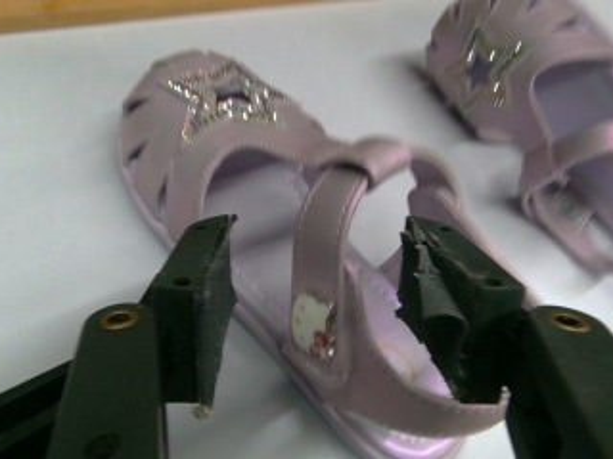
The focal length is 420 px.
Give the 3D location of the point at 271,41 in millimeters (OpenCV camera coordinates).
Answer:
(-21, -112, 245)

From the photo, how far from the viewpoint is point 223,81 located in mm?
162

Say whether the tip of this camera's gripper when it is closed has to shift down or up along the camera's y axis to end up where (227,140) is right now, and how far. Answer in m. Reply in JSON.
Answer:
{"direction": "up", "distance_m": 0.037}

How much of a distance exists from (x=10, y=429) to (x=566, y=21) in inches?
10.13

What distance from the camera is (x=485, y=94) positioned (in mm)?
222

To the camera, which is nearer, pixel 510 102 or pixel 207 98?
pixel 207 98

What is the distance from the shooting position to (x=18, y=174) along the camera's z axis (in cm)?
15.5

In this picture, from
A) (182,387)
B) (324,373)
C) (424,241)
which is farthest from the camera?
(324,373)

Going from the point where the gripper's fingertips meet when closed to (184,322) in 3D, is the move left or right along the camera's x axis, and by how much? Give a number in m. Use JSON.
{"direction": "left", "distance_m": 0.025}

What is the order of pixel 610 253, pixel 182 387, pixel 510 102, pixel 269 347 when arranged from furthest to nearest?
pixel 610 253, pixel 510 102, pixel 269 347, pixel 182 387

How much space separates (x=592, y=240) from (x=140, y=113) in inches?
9.05

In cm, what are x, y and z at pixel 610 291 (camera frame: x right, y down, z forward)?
(15.4, 3.2, 21.9)

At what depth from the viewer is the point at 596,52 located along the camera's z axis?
20.1 centimetres

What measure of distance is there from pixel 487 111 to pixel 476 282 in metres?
0.177

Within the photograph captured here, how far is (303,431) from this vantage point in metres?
0.140

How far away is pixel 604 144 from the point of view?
18.1cm

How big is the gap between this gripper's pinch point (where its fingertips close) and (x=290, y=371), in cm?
5.3

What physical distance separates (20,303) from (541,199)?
0.234m

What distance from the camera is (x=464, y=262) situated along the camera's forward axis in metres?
0.085

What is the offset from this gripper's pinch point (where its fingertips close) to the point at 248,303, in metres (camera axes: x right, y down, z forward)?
(-0.024, 0.019, 0.035)

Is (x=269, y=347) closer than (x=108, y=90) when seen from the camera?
Yes

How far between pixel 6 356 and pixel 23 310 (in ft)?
0.050

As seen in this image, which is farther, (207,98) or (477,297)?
(207,98)

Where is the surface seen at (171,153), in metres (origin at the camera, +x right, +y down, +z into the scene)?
(-0.048, -0.027, 0.145)

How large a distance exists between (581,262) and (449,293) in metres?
0.178

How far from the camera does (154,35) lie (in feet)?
0.716

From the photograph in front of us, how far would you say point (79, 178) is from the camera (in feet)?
0.534
